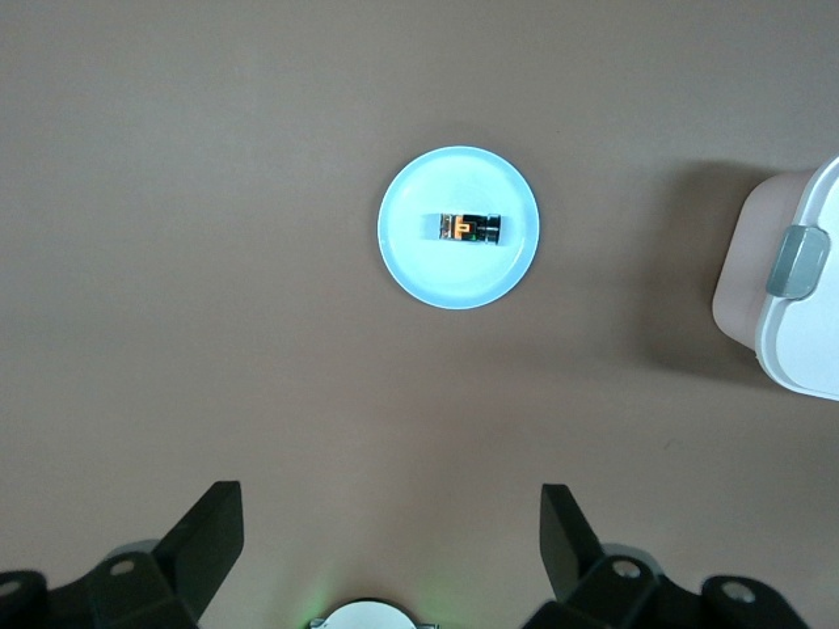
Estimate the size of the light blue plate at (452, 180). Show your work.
Actual size ≈ 18.5 cm
Edge pixels: (458, 147), (458, 308)
Size in pixels = 308 - 147 = 161 px
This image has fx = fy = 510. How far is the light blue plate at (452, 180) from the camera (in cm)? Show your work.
Depth = focal length * actual size / size in pixels = 510 * 18.5 / 161 = 58.6 cm
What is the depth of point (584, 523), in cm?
12.6
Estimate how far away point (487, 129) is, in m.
0.58
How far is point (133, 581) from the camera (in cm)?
10.0
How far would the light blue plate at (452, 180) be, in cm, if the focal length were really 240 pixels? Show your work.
Depth = focal length * actual size / size in pixels = 240 * 18.5 / 161 = 27.6 cm
